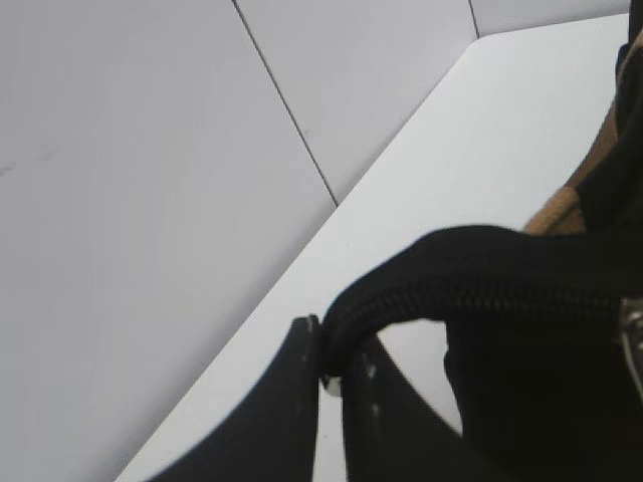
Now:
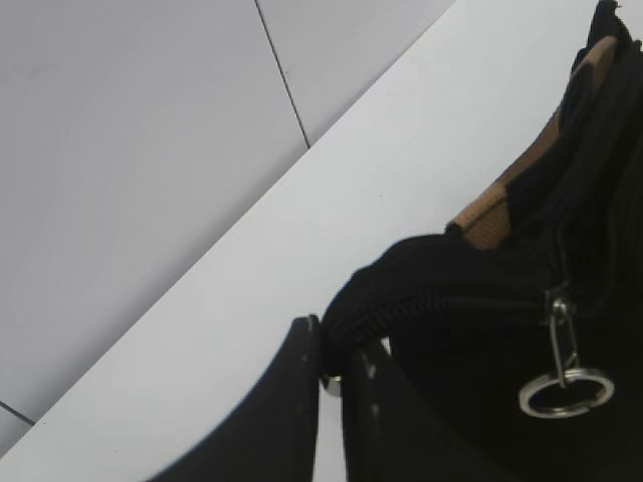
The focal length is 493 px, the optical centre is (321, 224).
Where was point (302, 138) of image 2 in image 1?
[329, 196]
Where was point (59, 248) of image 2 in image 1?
[72, 337]
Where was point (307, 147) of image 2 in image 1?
[336, 205]
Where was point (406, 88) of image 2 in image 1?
[431, 134]
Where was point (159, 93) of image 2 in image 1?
[171, 161]
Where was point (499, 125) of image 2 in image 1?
[542, 149]
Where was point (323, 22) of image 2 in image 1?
[335, 79]
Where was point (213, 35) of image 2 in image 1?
[223, 99]
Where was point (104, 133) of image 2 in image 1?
[115, 206]
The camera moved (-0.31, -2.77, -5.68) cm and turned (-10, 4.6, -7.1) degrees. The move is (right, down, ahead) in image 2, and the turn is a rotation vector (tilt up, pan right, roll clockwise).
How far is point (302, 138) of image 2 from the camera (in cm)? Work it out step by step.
In image 1: (329, 196)
Lens distortion: small
Without the rotation = (329, 196) rotated by (10, -4.6, 7.1) degrees = (298, 107)
Disparity in y = 107 − 138 = -31 px
Pixels from centre = 107 − 224 = -117 px
Depth = (focal length × move down − pixels from centre × move ahead) / disparity = (493 × (-2.77) − (-117) × (-5.68)) / (-31) = (-1365.61 − 664.56) / (-31) = -2030.17 / (-31) = 65.5 cm
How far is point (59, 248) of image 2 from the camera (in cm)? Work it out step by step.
In image 1: (72, 337)
Lens distortion: small
Without the rotation = (72, 337) rotated by (10, -4.6, 7.1) degrees = (18, 218)
Disparity in x = 18 − 59 = -41 px
Pixels from centre = 18 − 321 = -303 px
Depth = (focal length × move right − pixels from centre × move ahead) / disparity = (493 × (-0.31) − (-303) × (-5.68)) / (-41) = (-152.83 − 1721.04) / (-41) = -1873.87 / (-41) = 45.7 cm
